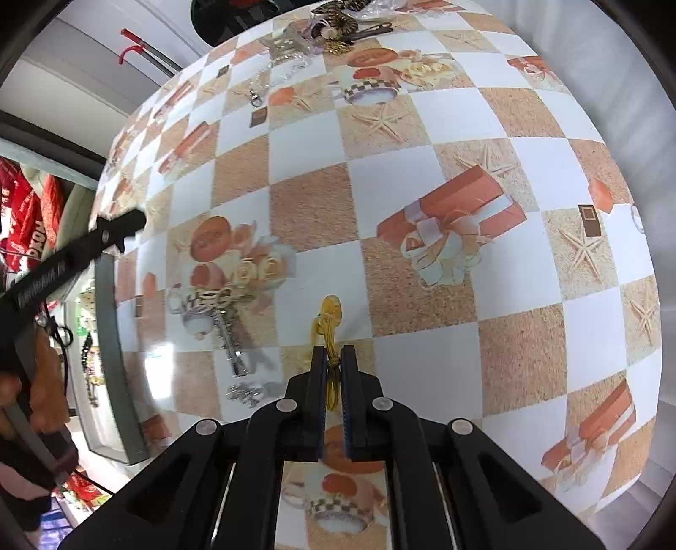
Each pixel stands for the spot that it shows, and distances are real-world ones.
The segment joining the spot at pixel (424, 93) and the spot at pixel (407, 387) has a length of 23.0 centimeters.
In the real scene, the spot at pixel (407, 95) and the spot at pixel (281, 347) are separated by 22.9 centimeters, point to point.
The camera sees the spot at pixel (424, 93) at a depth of 16.6 centimeters.
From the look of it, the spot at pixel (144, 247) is 25.1 centimeters from the camera.
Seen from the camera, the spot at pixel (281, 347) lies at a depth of 17.7 centimeters.
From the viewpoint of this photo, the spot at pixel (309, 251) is 17.9 centimeters away.
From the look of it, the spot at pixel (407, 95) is 17.0 centimeters from the camera.
